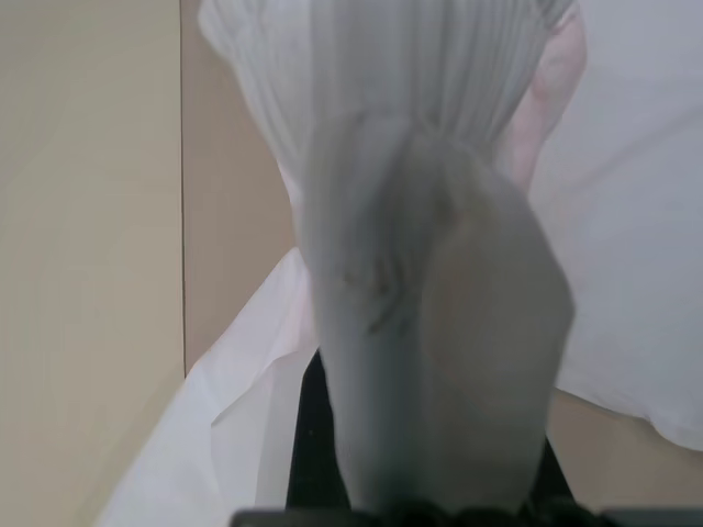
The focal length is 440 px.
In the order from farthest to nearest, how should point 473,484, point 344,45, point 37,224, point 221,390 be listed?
point 37,224
point 221,390
point 344,45
point 473,484

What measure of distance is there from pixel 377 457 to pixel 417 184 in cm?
4.6

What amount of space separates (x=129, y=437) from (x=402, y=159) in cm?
24.9

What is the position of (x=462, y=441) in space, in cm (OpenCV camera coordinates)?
(1.6, 2.5, 6.0)

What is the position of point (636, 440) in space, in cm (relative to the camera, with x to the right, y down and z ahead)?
(10.5, 6.6, 15.7)

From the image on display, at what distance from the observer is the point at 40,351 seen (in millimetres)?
295

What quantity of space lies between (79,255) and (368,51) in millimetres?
294

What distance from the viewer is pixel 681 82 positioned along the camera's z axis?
0.565 ft

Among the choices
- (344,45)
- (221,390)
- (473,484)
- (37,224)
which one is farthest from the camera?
(37,224)

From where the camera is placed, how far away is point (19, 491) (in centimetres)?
27.3

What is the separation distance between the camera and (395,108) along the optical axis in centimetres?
8.4

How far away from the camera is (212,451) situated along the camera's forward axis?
219 mm

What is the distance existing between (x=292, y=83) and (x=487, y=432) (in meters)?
0.075

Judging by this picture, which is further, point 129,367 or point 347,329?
point 129,367

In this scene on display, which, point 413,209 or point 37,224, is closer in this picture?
point 413,209

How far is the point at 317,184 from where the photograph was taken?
3.36 inches

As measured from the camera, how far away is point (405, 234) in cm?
7.5

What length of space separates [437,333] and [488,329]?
0.011 m

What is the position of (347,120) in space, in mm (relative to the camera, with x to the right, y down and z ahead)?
(-1, -29, 86)

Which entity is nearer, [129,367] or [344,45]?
[344,45]

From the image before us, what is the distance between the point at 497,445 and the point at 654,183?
158 mm

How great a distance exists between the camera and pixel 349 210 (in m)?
0.082

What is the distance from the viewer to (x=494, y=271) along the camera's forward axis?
88mm
